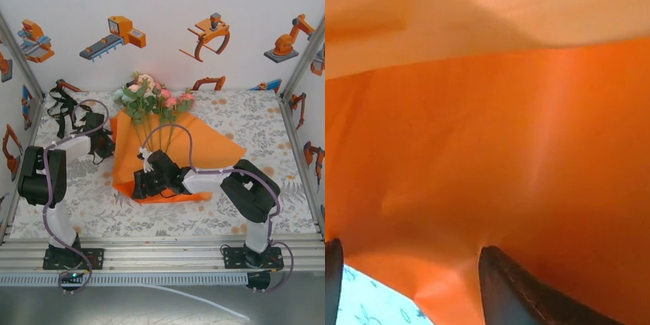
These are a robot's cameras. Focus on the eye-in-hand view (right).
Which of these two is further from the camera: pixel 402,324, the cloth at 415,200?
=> It would be pixel 402,324.
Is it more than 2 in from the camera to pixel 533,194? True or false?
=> True
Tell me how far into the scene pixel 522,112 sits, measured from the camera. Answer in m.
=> The depth is 0.135 m.
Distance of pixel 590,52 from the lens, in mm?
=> It's 126 mm away.
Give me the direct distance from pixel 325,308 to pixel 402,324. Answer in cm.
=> Around 6.8 cm, point to point.
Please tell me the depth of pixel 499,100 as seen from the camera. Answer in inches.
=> That's 5.4 in.
